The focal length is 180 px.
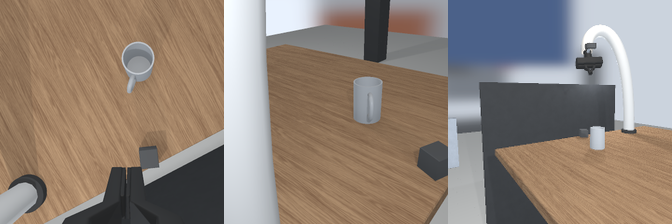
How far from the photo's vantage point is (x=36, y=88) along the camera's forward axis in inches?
19.48

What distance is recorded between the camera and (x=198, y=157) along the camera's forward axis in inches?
42.68

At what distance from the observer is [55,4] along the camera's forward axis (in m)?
0.484

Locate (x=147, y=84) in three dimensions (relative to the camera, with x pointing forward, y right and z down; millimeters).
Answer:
(446, 89, -68)

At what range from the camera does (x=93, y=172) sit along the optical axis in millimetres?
472

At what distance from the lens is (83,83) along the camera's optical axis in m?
0.474

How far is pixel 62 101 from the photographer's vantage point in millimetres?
483

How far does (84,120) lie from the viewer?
0.475 m

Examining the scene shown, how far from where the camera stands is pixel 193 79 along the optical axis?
0.426m

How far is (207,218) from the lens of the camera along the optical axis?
0.580m

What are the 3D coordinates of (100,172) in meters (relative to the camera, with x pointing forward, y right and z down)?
(0.469, -0.026, 0.150)
